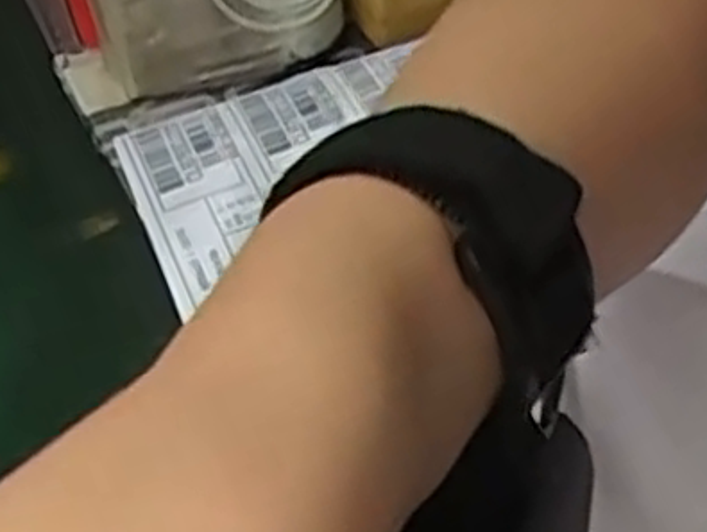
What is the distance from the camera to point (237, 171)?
0.428 meters

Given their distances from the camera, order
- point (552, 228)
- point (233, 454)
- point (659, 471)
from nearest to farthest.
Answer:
point (233, 454), point (552, 228), point (659, 471)

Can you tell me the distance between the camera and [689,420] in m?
0.313

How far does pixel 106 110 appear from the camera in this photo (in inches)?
19.41

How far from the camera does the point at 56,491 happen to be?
13.1 centimetres

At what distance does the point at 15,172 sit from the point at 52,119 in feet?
0.090

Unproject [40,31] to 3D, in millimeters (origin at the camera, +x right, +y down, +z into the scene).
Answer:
(-138, -103, 557)

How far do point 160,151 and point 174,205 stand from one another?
3.6 cm

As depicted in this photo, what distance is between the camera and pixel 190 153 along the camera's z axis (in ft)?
1.456

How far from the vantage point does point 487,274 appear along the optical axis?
0.189 metres

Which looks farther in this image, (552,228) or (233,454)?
(552,228)

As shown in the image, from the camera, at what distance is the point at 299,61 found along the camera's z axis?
0.483m

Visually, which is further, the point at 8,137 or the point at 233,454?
the point at 8,137

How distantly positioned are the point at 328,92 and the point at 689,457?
0.208 m

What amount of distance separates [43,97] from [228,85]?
84 millimetres

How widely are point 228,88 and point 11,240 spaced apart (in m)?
0.103

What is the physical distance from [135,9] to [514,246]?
0.997 feet

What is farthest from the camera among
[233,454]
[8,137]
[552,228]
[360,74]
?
[8,137]

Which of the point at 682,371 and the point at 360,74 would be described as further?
the point at 360,74

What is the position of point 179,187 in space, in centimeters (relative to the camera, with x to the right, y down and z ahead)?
(-6.0, -2.7, 43.1)

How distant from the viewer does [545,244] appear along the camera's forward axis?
0.641 ft

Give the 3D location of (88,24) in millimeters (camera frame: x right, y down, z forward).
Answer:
(-110, -100, 522)

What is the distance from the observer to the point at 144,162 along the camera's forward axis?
445 millimetres
